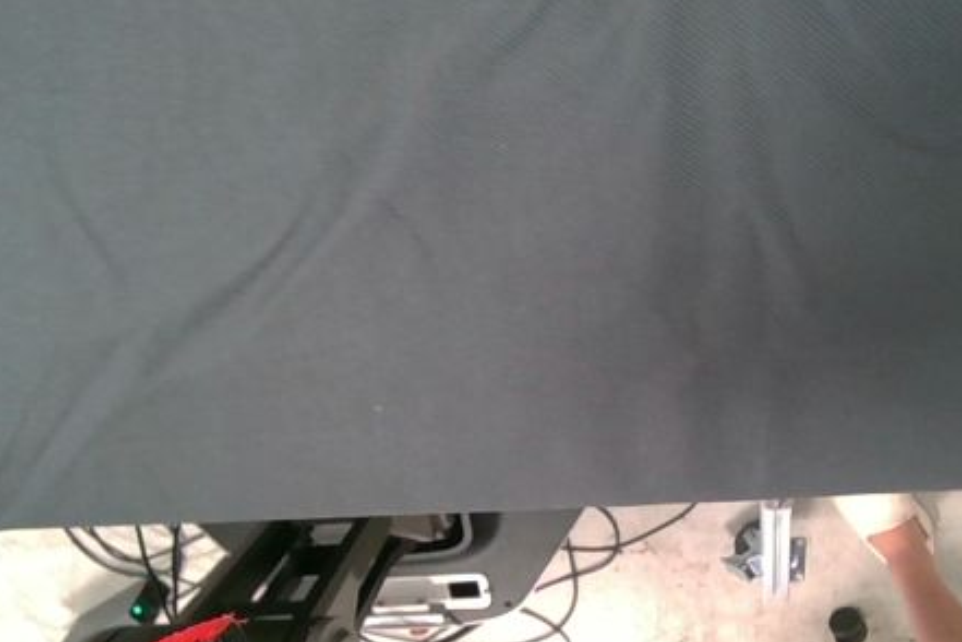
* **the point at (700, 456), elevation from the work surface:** 0.0 centimeters
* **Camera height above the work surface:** 19.4 centimeters
